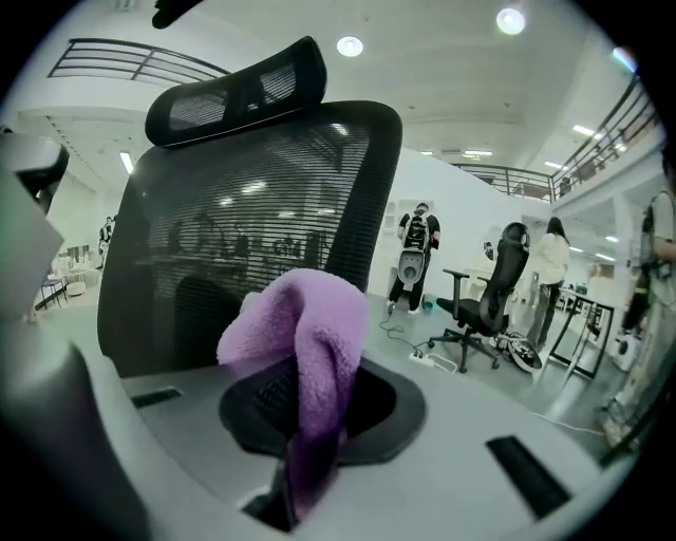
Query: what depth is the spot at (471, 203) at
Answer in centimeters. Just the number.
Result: 196.5
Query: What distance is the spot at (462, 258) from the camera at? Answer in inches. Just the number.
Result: 82.8
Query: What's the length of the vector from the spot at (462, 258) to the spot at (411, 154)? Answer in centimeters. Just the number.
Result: 211.2
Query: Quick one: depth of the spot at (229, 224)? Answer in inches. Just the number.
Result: 5.5
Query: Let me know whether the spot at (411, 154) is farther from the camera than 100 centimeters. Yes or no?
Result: yes
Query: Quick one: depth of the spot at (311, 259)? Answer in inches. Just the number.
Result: 5.1
